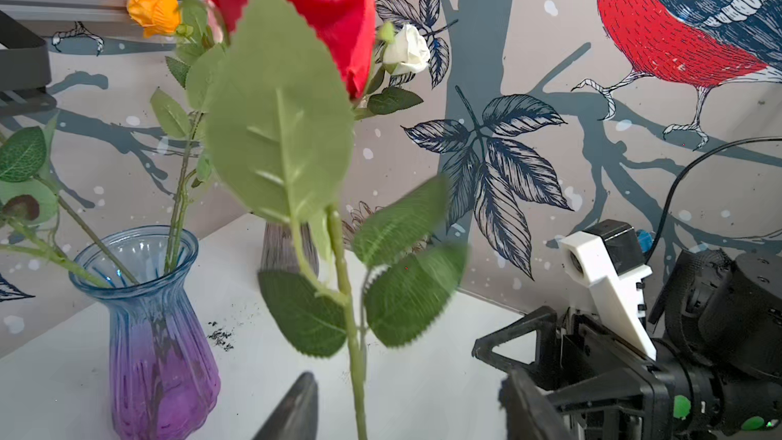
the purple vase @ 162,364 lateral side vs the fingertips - Left
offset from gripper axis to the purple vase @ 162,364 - Left 25 cm, down 23 cm
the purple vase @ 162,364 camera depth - 36 cm
